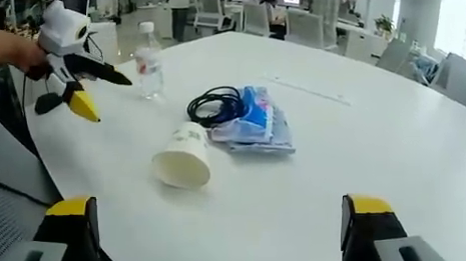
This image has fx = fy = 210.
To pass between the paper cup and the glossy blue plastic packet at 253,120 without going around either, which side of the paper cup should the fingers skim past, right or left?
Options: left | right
right
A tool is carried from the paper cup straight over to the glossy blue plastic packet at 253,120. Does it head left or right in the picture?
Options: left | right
right
